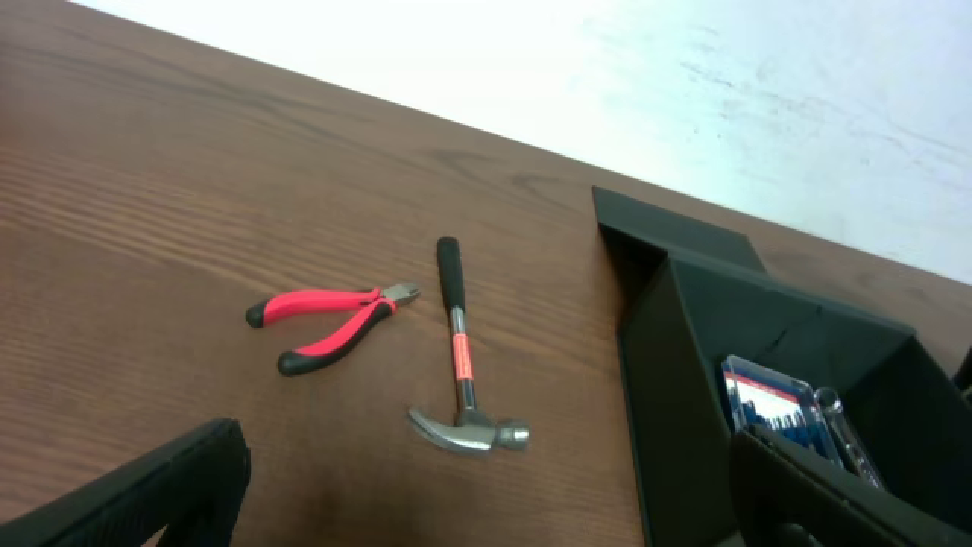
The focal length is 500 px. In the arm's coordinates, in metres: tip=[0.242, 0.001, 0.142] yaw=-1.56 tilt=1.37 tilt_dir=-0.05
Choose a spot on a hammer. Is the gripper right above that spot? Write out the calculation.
Hammer: pixel (471, 438)
Where the gripper would land: below the picture
Gap right in the picture ≈ 0.035 m
Gap up in the picture ≈ 0.100 m
Picture right, in the arm's axes = (cos(yaw), sin(yaw)) = (cos(-1.56), sin(-1.56)) = (0.011, -1.000)
Picture up, in the arm's axes = (-sin(yaw), cos(yaw)) = (1.000, 0.011)
Move = gap right · picture right + gap up · picture up = 0.035 · (0.011, -1.000) + 0.100 · (1.000, 0.011) = (0.100, -0.034) m
Target = tip + move = (0.242, 0.001) + (0.100, -0.034) = (0.342, -0.033) m
Distance to move = √(0.100² + (-0.034)²) = 0.106 m
Lined up (within 0.02 m)? 0.106 ≥ 0.02, so no
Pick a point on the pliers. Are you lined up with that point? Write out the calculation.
Pliers: pixel (380, 301)
Where the gripper would land: below the picture
Gap right in the picture ≈ -0.030 m
Gap up in the picture ≈ 0.184 m
Picture right, in the arm's axes = (cos(yaw), sin(yaw)) = (cos(-1.56), sin(-1.56)) = (0.011, -1.000)
Picture up, in the arm's axes = (-sin(yaw), cos(yaw)) = (1.000, 0.011)
Move = gap right · picture right + gap up · picture up = -0.030 · (0.011, -1.000) + 0.184 · (1.000, 0.011) = (0.184, 0.032) m
Target = tip + move = (0.242, 0.001) + (0.184, 0.032) = (0.426, 0.033) m
Distance to move = √(0.184² + 0.032²) = 0.187 m
Lined up (within 0.02 m)? 0.187 ≥ 0.02, so no
